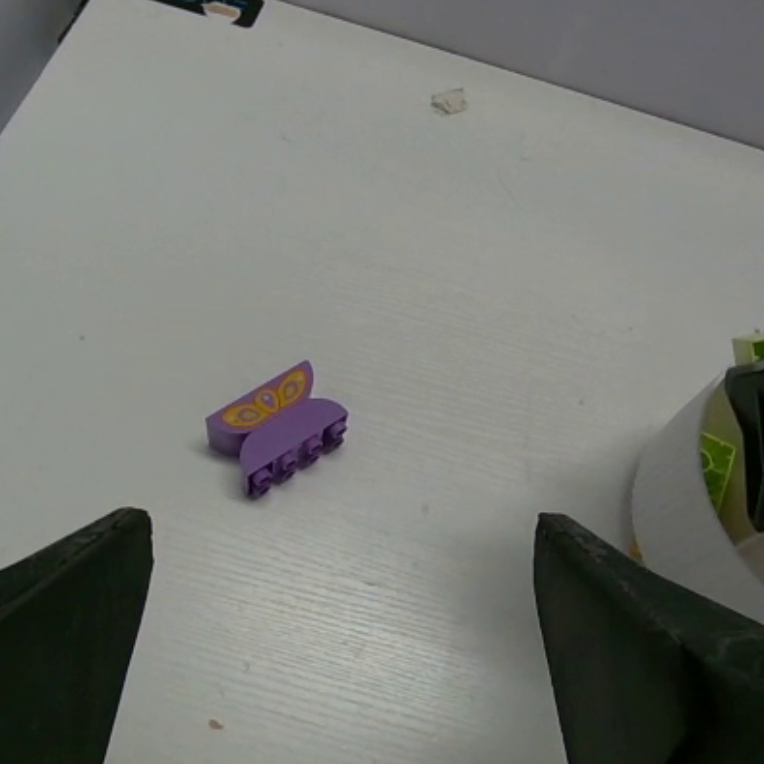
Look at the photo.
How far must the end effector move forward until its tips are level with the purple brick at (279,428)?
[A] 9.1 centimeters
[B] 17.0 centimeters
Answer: B
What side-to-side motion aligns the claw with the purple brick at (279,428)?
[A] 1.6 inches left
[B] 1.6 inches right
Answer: A
